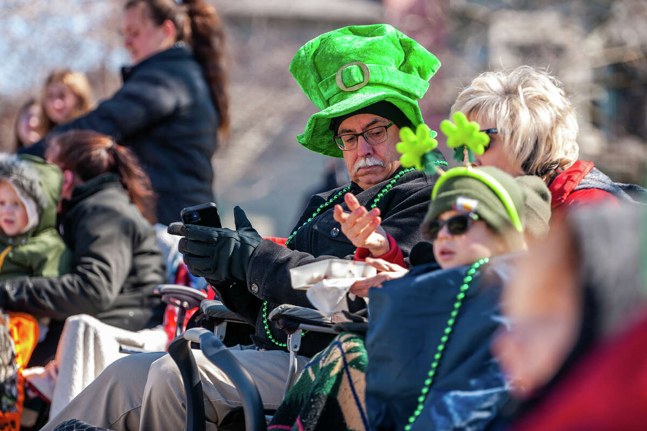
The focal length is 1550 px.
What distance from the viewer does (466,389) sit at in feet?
9.80

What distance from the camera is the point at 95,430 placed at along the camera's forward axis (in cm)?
410

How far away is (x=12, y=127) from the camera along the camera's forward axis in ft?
85.7

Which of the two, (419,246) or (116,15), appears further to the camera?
(116,15)

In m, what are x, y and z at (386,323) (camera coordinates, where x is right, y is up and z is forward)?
(0.13, -0.22, 3.23)

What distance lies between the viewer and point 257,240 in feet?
16.0

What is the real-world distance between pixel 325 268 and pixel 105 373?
135cm

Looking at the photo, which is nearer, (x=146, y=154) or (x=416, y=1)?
(x=146, y=154)

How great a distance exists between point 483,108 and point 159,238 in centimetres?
352

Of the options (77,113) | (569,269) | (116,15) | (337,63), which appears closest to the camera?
(569,269)

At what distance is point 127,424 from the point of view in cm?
486

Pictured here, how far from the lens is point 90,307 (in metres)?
7.31

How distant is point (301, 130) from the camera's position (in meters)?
42.7

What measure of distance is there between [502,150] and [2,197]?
3529 mm

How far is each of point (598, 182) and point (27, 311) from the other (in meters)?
3.26

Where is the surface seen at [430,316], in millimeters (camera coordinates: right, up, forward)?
(218, -205, 3160)

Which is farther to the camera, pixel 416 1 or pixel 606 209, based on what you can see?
pixel 416 1

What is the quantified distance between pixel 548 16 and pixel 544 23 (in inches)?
16.7

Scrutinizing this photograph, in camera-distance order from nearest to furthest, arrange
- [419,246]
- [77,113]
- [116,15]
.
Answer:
1. [419,246]
2. [77,113]
3. [116,15]

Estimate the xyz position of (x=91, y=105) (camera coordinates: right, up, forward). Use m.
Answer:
(-1.74, 0.82, 11.66)

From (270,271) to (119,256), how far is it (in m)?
2.99

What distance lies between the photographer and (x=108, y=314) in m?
7.59

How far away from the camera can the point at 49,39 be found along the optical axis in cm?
2297
